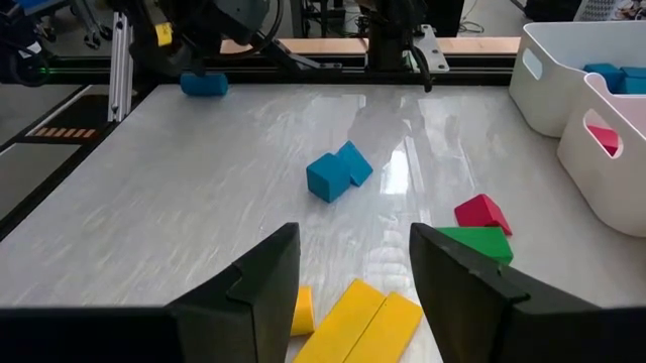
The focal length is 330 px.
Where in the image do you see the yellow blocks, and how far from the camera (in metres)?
[355, 315], 0.214 metres

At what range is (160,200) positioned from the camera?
0.326 m

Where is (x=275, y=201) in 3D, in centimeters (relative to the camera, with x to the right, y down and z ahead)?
(-4.4, 1.9, 31.6)

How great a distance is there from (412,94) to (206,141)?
285 millimetres

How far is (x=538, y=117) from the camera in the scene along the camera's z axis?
364 mm

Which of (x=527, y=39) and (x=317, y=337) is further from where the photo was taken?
(x=527, y=39)

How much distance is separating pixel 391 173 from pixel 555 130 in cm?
19.1

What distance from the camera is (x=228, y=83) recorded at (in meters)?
0.514

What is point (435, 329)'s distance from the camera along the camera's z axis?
3.44 inches

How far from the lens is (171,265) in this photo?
0.875 feet

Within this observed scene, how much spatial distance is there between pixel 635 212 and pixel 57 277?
46.0 cm

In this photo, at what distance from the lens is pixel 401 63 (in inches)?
18.61

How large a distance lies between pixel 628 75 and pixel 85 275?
60.9 cm

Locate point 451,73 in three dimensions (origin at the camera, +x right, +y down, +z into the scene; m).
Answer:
(0.188, -0.156, 0.464)

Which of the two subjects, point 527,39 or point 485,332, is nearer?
point 485,332

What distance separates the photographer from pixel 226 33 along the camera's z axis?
364 mm

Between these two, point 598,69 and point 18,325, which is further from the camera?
point 598,69

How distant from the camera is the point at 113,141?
413mm
